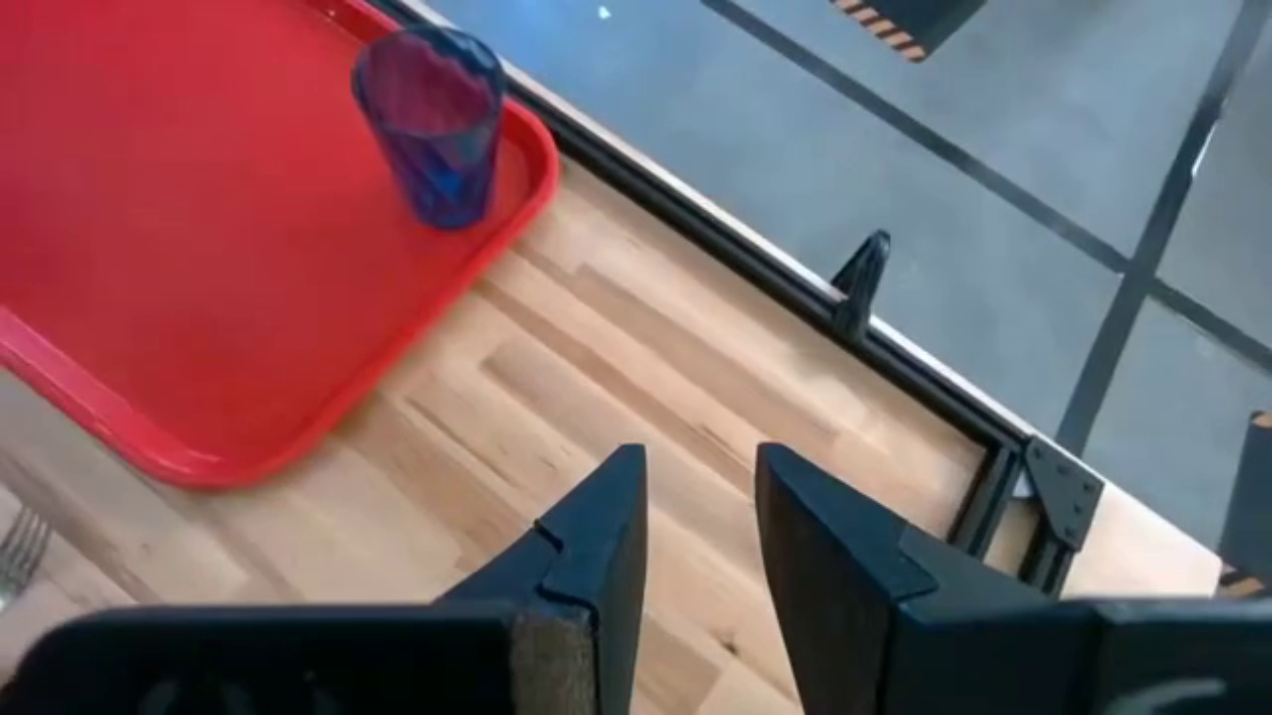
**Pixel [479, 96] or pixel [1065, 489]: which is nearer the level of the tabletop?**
pixel [1065, 489]

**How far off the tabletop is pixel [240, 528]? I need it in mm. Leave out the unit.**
0

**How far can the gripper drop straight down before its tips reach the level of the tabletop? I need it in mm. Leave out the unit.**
320

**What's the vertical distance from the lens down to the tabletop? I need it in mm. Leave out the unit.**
424

